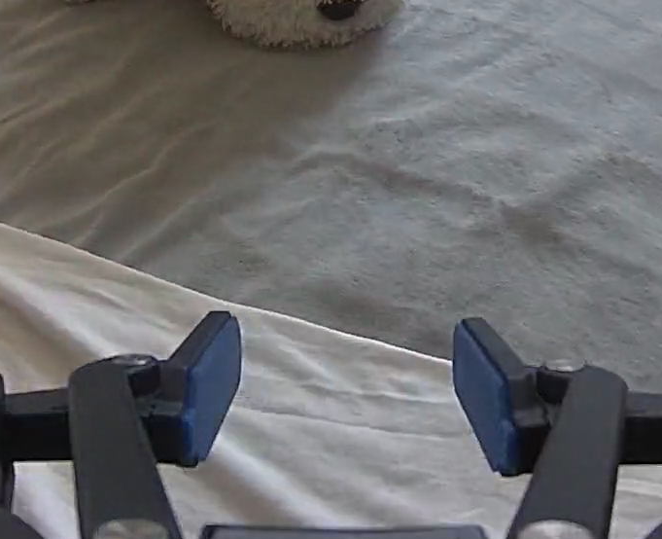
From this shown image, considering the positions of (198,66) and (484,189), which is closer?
(484,189)

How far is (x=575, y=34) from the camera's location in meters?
0.344

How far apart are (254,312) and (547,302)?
0.324 feet

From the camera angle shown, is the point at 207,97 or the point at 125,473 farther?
the point at 207,97

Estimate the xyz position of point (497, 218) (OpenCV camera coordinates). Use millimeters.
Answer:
(61, -18, 263)

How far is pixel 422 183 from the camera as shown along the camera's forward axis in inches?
10.78

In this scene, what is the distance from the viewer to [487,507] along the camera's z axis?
0.642 ft

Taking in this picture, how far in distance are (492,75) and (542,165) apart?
2.42 inches

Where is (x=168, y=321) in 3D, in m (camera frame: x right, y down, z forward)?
(-0.052, 0.018, 0.230)

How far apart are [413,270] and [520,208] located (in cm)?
5.2

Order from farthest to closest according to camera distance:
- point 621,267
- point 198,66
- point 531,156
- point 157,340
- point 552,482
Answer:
1. point 198,66
2. point 531,156
3. point 621,267
4. point 157,340
5. point 552,482

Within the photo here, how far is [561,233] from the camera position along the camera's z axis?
0.852 ft

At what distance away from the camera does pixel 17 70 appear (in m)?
0.309

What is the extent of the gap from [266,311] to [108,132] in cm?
11.0

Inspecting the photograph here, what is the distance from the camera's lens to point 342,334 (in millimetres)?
231

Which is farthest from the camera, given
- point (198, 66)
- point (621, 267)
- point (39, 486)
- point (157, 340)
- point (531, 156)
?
point (198, 66)

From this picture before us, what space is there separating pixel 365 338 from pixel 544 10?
0.229 metres

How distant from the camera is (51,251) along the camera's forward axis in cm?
24.4

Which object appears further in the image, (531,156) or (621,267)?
(531,156)

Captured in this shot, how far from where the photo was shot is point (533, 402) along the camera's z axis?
0.098 m

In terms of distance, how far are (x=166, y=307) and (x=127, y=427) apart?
0.509ft

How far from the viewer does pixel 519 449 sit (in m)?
0.094

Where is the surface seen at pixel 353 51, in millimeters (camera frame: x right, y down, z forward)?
(10, -102, 329)
